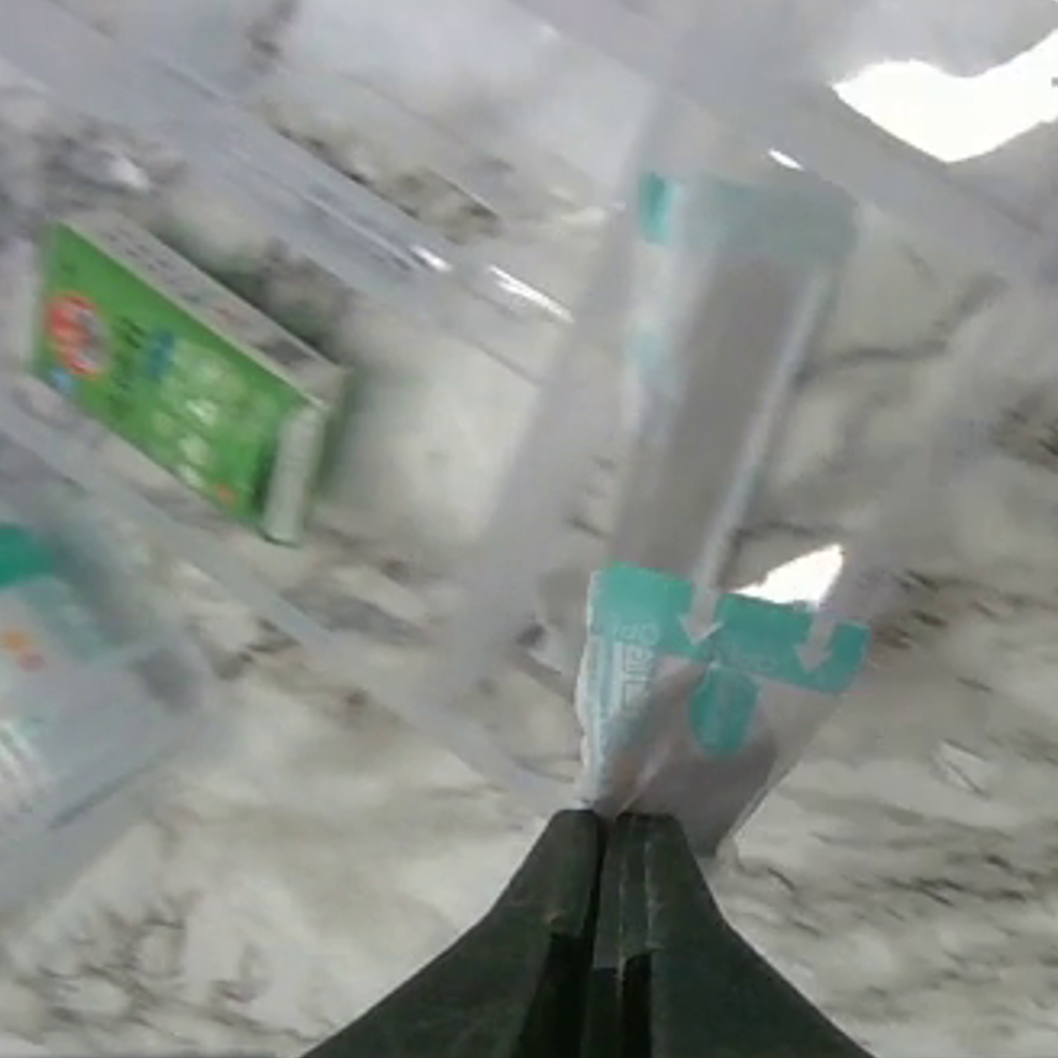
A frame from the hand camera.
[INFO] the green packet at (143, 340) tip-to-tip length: 6.3 centimetres
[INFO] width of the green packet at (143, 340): 3.3 centimetres
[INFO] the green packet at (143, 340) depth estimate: 22.7 centimetres
